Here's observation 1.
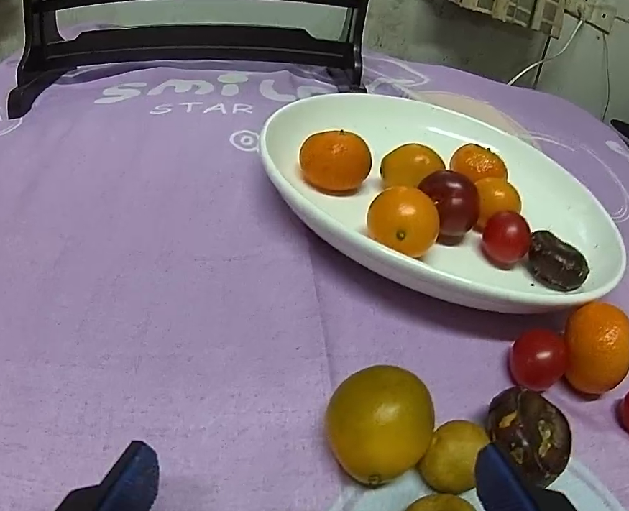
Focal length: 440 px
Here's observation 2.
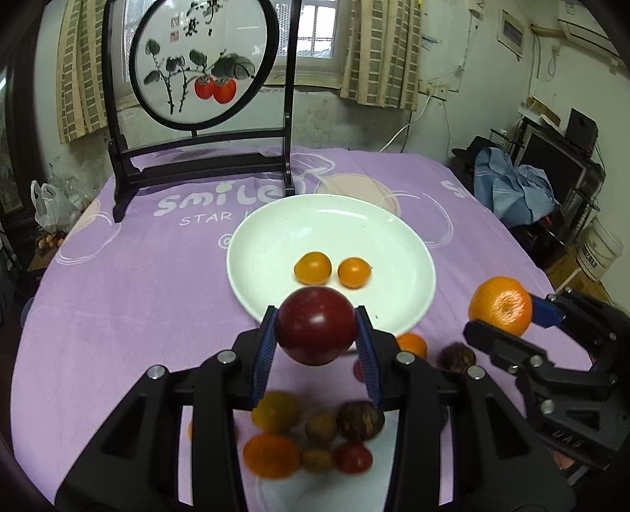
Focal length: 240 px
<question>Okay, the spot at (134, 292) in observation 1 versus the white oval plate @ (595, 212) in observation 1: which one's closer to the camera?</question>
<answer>spot at (134, 292) in observation 1</answer>
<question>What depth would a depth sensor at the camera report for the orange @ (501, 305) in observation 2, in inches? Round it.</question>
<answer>4</answer>
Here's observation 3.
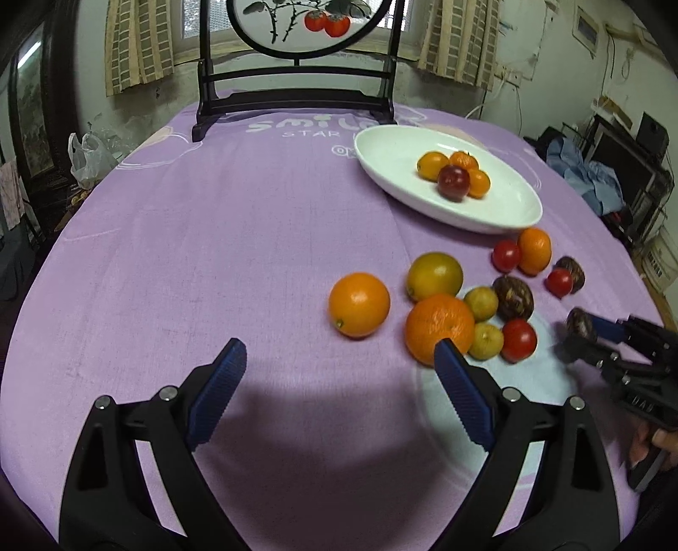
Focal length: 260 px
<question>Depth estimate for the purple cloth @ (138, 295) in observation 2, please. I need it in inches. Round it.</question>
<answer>9</answer>
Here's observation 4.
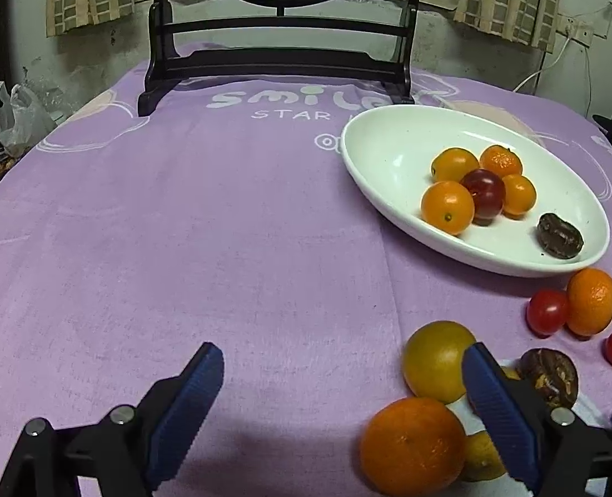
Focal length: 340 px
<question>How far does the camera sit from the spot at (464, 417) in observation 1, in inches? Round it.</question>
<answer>7</answer>
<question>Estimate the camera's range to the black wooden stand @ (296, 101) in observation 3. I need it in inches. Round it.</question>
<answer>16</answer>
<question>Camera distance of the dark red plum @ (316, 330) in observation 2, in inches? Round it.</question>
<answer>4</answer>
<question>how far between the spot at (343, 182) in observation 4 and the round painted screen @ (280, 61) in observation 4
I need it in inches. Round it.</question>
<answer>10</answer>
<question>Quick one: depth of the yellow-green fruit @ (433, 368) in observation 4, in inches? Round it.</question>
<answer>5</answer>
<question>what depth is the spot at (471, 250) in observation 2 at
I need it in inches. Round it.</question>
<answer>14</answer>
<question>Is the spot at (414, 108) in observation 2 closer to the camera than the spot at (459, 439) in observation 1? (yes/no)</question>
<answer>No.</answer>
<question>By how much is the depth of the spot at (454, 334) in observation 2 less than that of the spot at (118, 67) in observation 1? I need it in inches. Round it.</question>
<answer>8</answer>
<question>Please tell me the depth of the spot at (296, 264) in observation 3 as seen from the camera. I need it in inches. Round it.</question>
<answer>8</answer>
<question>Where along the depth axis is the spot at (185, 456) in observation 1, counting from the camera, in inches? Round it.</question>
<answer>5</answer>
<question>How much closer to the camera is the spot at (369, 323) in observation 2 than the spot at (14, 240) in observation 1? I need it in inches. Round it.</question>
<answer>4</answer>
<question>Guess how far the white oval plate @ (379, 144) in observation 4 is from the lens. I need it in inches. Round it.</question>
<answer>12</answer>
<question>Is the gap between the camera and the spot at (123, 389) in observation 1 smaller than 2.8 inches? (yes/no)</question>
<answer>No.</answer>
